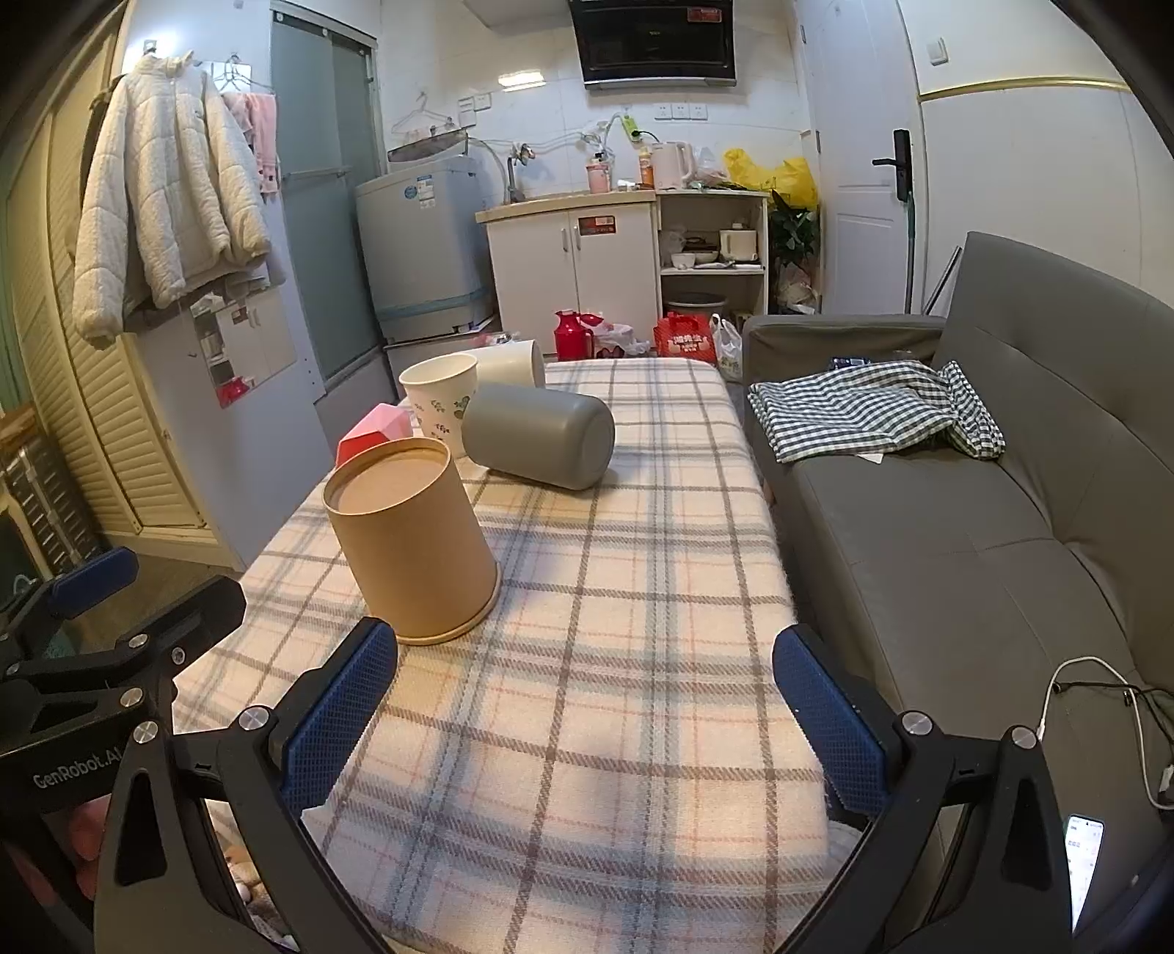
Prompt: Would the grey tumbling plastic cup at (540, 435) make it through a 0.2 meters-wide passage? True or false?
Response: true

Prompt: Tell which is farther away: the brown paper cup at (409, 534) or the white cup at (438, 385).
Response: the white cup

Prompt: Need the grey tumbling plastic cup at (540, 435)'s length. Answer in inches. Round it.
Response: 5 inches

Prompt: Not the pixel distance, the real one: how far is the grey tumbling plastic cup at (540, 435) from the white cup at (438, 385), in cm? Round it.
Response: 11 centimeters

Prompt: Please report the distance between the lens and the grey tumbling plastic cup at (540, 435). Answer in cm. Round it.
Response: 31 centimeters

